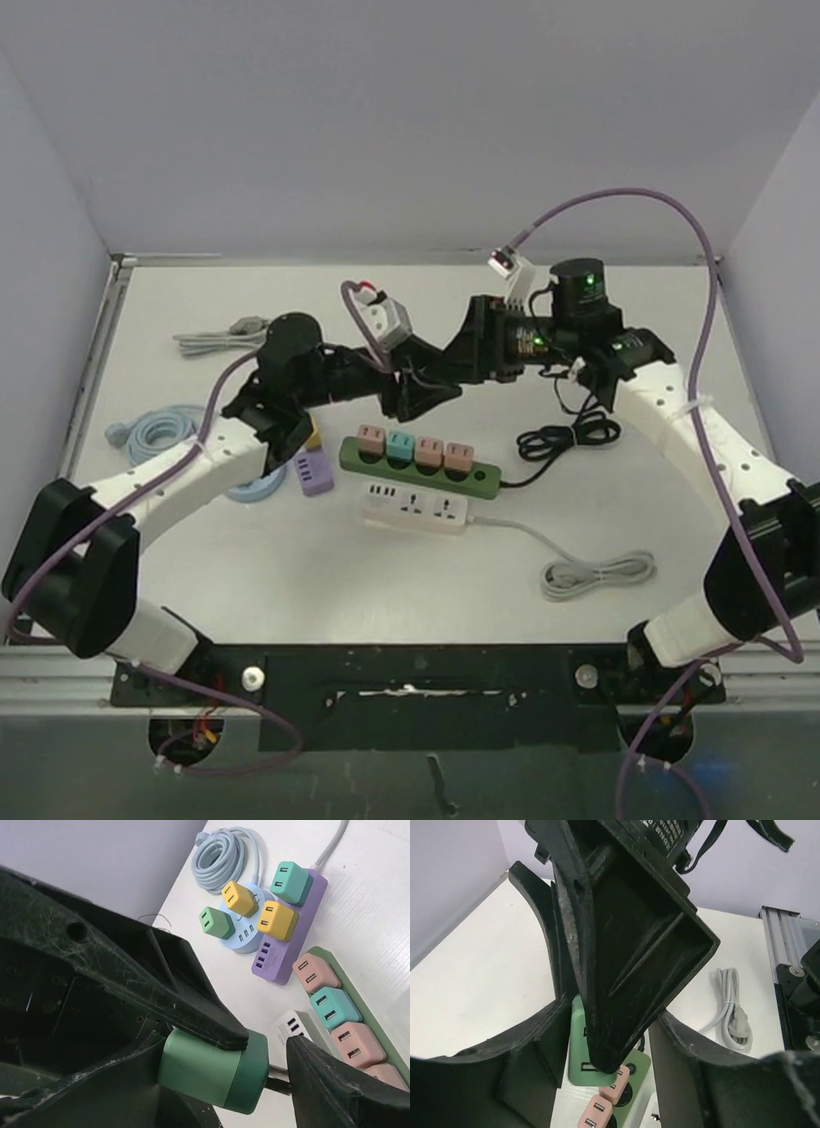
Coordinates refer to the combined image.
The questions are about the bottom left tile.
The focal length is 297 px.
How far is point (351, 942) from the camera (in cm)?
36.5
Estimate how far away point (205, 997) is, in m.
0.149
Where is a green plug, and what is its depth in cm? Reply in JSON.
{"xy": [207, 1072], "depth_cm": 11.7}
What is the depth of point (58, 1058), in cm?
13.3
